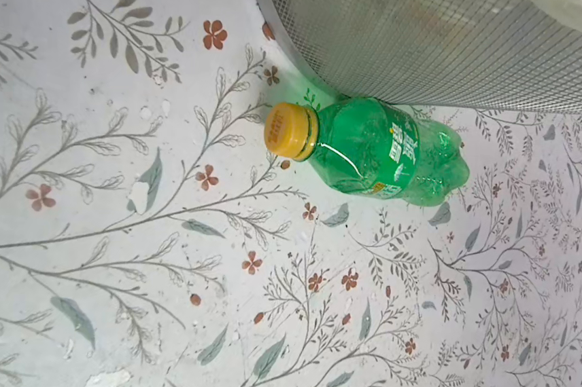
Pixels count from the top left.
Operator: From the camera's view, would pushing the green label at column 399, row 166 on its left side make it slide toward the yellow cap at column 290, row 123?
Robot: no
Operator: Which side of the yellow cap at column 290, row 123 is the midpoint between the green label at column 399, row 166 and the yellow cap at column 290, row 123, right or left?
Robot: right
